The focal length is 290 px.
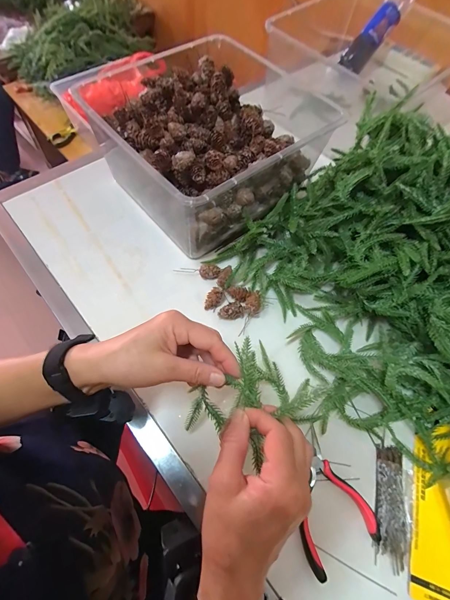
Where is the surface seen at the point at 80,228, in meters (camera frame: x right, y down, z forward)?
(-0.245, -0.117, 0.469)

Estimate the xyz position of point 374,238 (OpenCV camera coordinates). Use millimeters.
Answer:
(194, -79, 403)

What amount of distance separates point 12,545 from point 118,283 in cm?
32.8

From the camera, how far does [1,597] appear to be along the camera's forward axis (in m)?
0.25

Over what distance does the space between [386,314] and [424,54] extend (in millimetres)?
789

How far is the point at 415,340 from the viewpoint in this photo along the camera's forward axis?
1.281 feet

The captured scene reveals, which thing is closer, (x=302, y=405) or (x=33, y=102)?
(x=302, y=405)

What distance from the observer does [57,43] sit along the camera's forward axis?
3.129ft

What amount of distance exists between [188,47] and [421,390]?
0.63 meters

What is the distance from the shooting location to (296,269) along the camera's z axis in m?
0.43

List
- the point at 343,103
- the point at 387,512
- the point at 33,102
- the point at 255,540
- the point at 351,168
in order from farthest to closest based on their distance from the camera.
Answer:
the point at 33,102
the point at 343,103
the point at 351,168
the point at 387,512
the point at 255,540

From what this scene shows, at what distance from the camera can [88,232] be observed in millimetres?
465

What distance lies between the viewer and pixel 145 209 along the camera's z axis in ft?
1.62

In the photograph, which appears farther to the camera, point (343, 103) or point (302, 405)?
point (343, 103)

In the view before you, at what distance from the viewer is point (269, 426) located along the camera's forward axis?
0.23m

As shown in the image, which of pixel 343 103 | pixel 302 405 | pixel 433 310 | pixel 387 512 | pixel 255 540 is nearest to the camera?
pixel 255 540

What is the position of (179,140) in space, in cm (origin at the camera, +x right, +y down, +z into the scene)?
(-7.3, -24.2, 44.9)

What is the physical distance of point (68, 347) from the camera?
0.819ft

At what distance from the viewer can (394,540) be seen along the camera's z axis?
30.5cm

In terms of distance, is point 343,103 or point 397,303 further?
point 343,103

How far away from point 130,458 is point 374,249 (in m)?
0.72

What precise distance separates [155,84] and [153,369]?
45.6 centimetres

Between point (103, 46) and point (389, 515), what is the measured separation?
4.598 feet
